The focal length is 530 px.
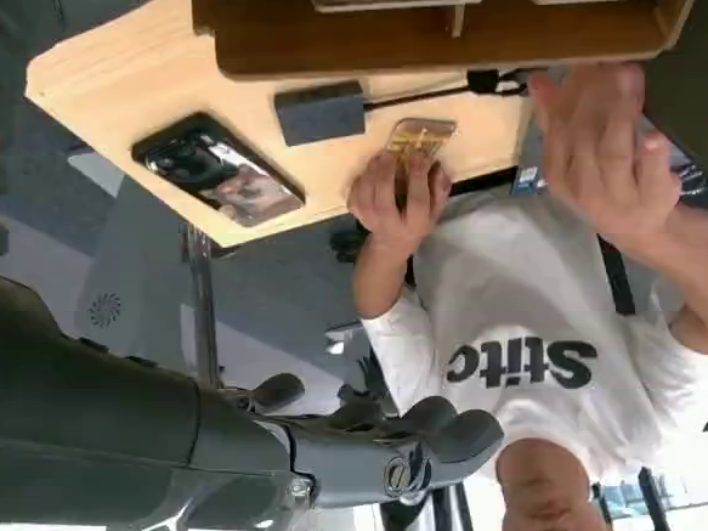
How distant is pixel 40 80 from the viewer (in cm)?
37.2

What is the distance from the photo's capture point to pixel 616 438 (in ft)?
2.41

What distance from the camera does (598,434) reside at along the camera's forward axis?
0.74m

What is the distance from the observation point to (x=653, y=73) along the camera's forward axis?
0.965 feet

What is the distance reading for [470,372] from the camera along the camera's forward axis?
0.82 meters

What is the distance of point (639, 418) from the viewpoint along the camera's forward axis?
0.72 meters

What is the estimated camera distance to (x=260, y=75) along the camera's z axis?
0.659 feet

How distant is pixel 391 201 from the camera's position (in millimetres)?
520

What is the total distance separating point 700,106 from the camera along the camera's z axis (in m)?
0.27
